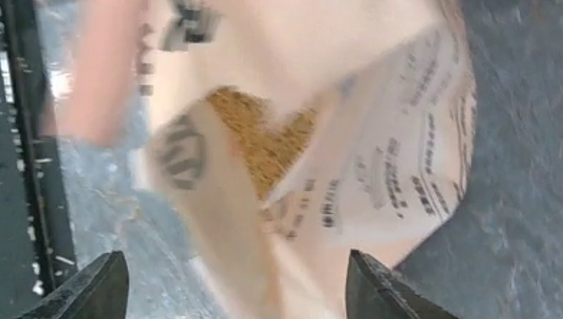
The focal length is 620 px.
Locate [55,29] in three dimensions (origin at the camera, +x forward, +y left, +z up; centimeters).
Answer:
(37.3, 13.8, 7.9)

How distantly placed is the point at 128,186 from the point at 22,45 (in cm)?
10.9

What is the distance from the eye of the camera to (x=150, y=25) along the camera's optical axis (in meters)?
0.11

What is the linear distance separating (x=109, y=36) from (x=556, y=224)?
0.33 metres

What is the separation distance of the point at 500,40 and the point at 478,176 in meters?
0.08

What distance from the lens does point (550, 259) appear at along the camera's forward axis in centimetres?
36.6

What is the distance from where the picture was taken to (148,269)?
0.36m

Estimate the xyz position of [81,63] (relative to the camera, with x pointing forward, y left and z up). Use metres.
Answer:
(0.110, 0.036, 0.017)

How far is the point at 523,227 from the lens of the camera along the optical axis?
367mm

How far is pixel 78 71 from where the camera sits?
0.11 m

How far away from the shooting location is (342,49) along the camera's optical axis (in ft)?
0.47

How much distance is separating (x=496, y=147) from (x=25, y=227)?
0.930ft

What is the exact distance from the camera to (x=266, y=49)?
0.14 meters

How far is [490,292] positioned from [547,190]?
6.8 centimetres

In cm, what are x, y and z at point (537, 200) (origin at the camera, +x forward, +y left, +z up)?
(36.8, -14.9, -2.4)

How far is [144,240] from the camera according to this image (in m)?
0.36

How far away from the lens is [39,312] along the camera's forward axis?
10.3 cm

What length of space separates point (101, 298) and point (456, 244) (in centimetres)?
28.3
